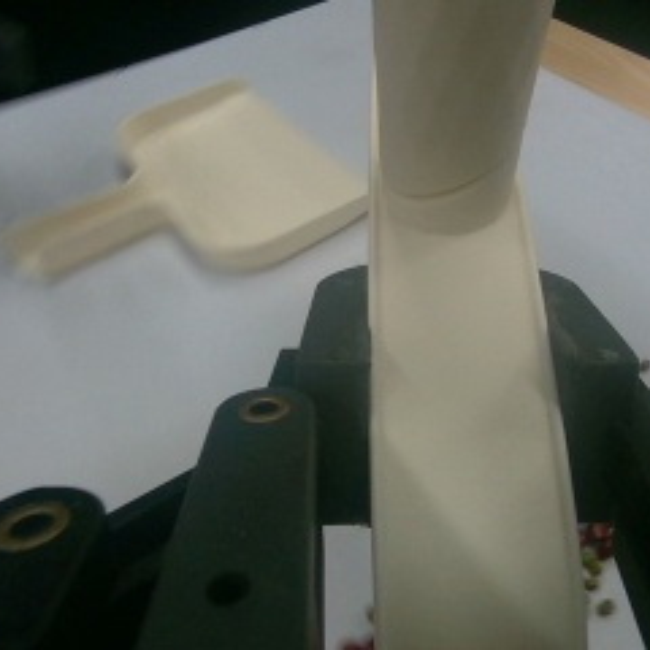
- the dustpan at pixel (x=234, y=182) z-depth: 13.9 in.
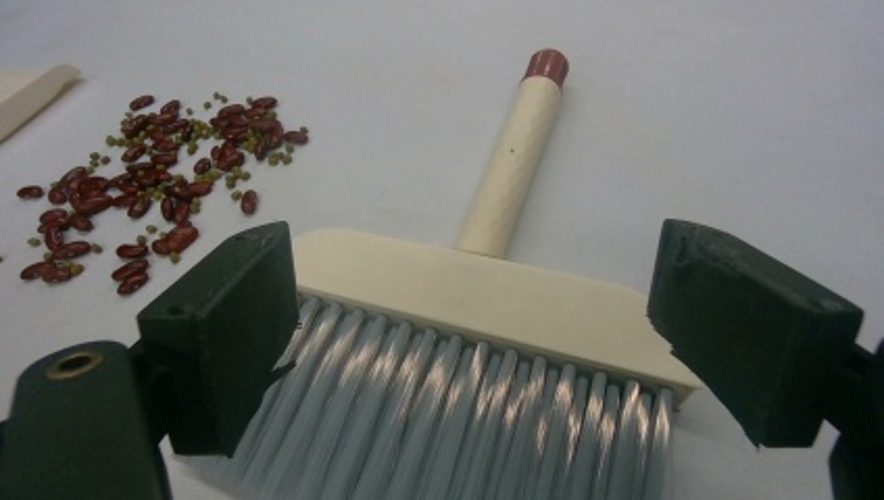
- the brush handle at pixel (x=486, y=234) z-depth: 7.2 in.
